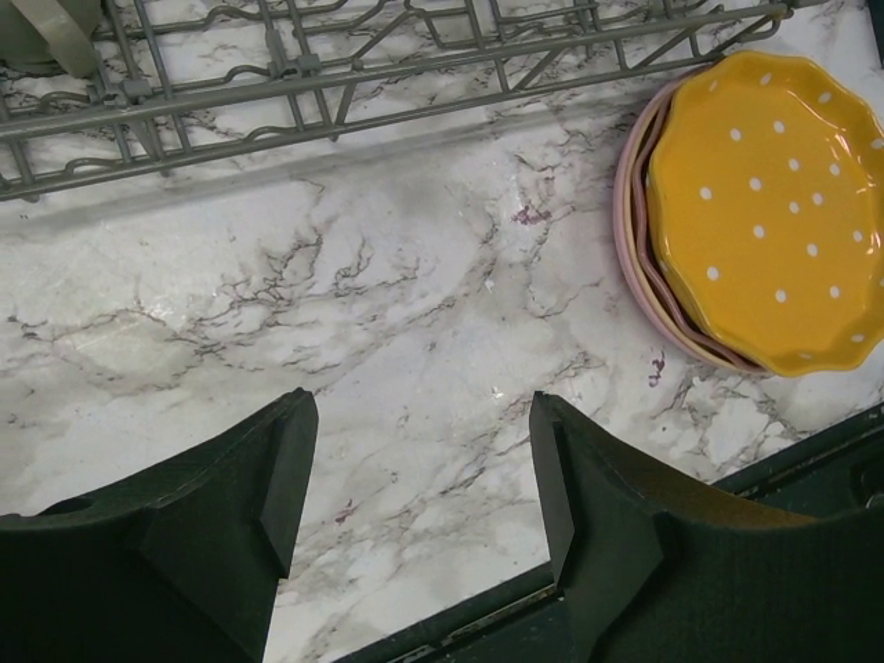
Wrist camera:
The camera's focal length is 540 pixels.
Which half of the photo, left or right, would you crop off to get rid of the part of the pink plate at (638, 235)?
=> Right
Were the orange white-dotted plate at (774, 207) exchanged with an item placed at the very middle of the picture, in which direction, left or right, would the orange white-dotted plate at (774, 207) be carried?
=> Left
